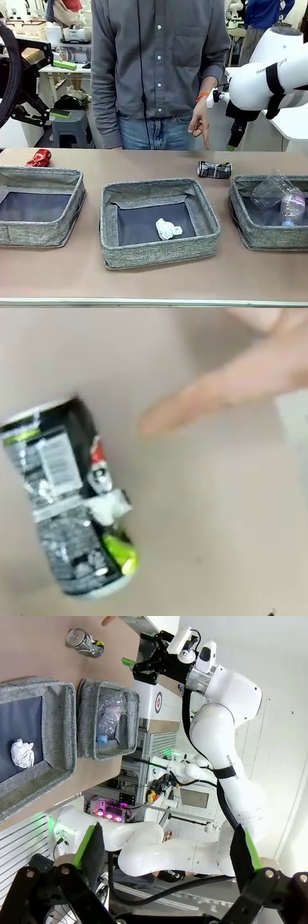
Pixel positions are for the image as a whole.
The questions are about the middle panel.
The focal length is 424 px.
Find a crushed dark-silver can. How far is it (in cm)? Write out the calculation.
Position in the image: (67, 514)
Edge pixels: (40, 406), (112, 592)
Size in pixels = √((112 - 40)² + (592 - 406)²) = 199 px
Actual size ≈ 10.8 cm
Depth = focal length · actual size / size in pixels = 424 · 10.8 / 199 = 23.0 cm
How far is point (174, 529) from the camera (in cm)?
28.2
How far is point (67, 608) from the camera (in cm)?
27.8
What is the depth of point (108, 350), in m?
0.25
